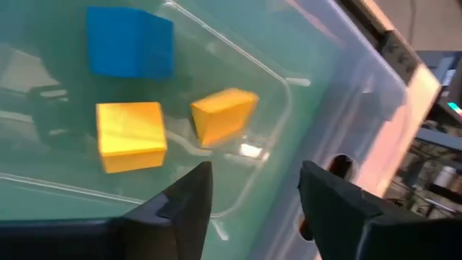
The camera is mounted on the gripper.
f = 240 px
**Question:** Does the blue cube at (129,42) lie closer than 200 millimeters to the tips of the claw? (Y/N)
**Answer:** Y

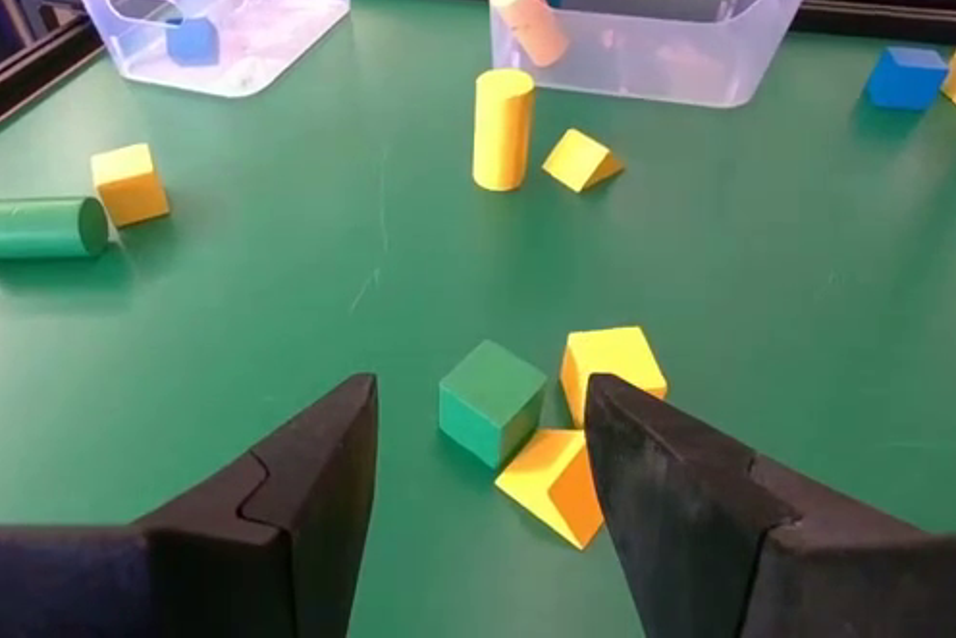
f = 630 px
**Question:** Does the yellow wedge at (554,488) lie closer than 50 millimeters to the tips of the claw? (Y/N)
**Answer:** N

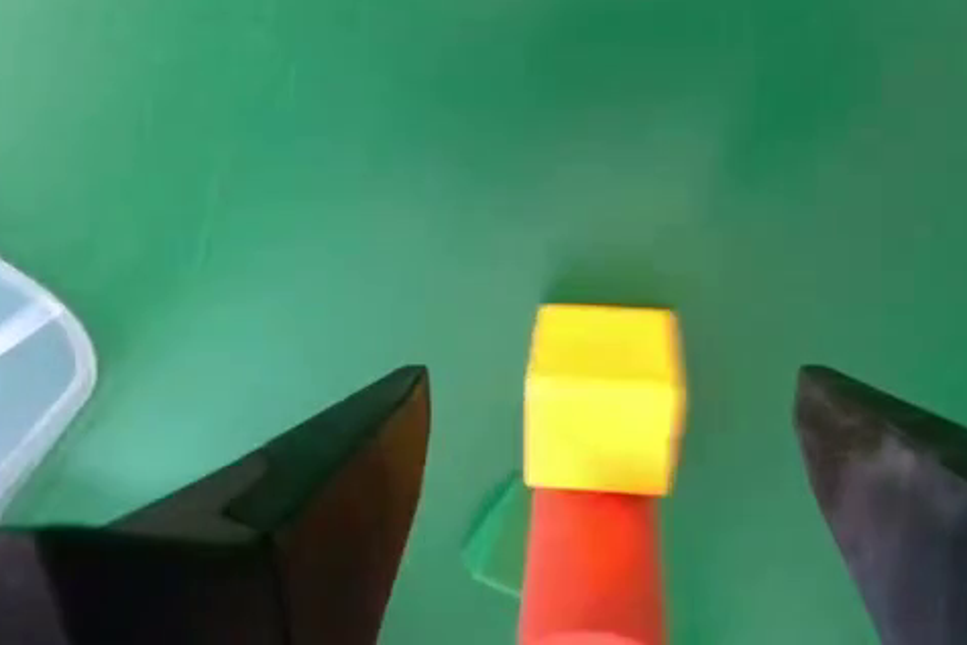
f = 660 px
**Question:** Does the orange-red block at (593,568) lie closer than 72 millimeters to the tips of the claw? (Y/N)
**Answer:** Y

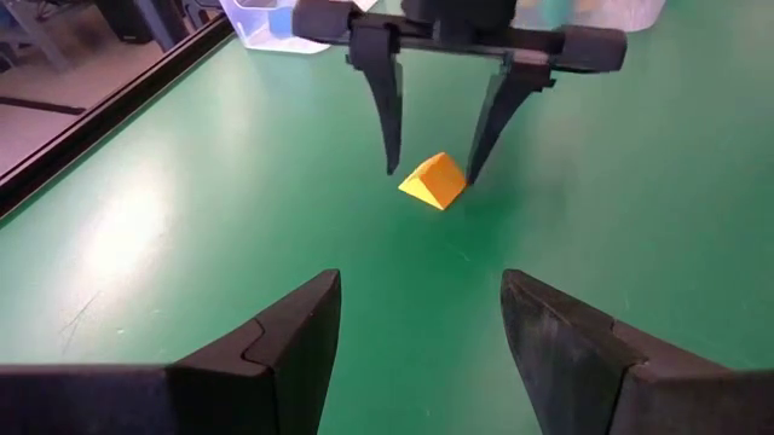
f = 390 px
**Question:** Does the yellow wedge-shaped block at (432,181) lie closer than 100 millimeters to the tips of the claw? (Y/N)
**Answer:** N

